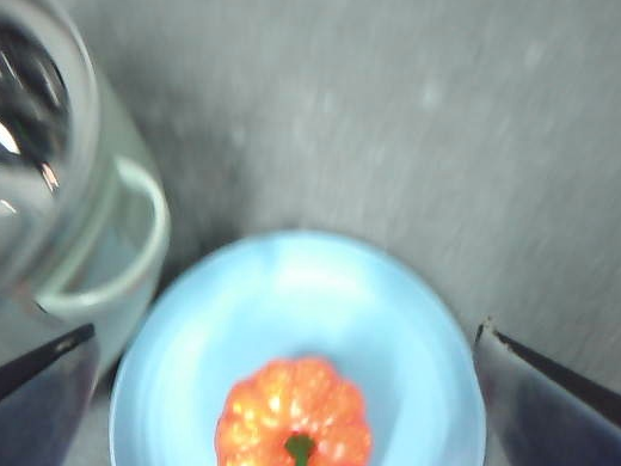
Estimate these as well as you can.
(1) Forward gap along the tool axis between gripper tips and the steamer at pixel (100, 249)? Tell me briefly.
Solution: Around 10.5 centimeters to go.
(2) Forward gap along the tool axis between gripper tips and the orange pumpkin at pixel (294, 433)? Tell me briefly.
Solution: Around 8.5 centimeters to go.
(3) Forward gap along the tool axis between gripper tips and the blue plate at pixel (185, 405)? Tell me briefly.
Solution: Around 14.1 centimeters to go.
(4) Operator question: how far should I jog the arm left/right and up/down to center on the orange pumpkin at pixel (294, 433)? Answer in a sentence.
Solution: Translate 0.3 centimeters to the right and 10.4 centimeters down.
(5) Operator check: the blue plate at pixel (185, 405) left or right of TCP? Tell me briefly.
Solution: Left, judging by the image.
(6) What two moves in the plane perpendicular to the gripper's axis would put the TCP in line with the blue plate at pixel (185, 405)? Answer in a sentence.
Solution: To line the gripper up with the blue plate at pixel (185, 405) in its own frame, it should move 6.0 centimeters to the left and 13.3 centimeters down.
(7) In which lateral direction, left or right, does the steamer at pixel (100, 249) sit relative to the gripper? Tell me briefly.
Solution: left
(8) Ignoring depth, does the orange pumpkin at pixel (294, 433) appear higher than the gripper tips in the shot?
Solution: No.
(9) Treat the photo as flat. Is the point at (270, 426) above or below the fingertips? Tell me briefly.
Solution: In the photo, the point at (270, 426) is below the fingertips.
